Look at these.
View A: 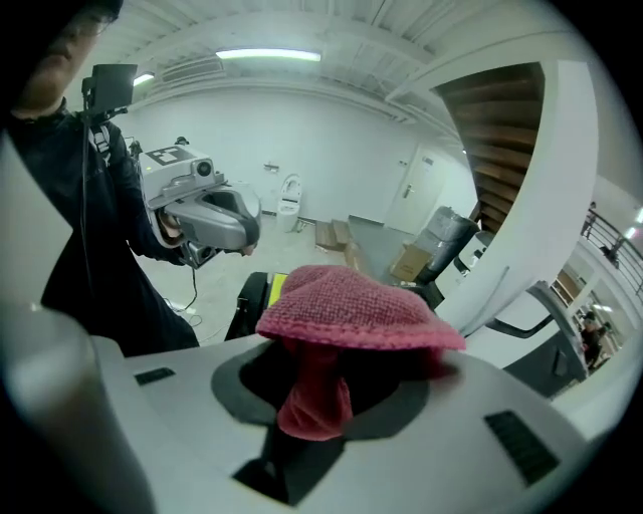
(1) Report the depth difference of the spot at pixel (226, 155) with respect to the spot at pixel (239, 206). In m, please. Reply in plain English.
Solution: The spot at pixel (226, 155) is 2.33 m farther back.
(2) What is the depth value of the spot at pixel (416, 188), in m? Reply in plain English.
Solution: Roughly 3.02 m from the viewpoint.
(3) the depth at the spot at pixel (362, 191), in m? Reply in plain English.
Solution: About 3.08 m from the camera.
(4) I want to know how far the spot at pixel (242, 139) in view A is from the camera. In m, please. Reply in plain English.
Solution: 2.33 m, roughly.
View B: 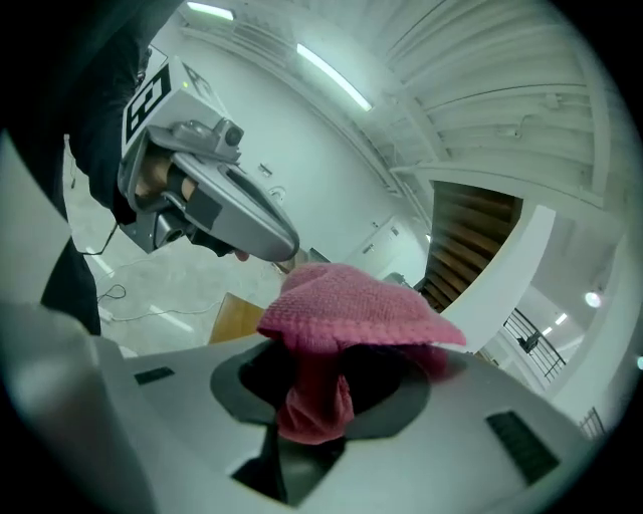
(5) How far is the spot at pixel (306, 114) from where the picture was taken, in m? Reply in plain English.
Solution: Estimated at 2.26 m.
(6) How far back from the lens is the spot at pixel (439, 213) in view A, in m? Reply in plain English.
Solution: That's 1.82 m.
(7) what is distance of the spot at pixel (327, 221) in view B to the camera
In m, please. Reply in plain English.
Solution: The spot at pixel (327, 221) in view B sits about 3.36 m away.
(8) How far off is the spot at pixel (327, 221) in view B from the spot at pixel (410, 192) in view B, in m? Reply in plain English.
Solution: Somewhere around 1.82 m.
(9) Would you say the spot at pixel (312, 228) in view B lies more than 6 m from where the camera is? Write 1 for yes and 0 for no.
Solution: 0
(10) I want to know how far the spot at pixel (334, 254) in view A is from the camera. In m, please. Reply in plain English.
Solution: Close to 2.65 m.
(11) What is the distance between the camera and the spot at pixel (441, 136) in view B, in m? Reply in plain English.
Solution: Roughly 1.23 m from the viewpoint.
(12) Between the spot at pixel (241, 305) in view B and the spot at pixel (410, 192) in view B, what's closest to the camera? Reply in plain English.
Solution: The spot at pixel (241, 305) in view B is closer to the camera.
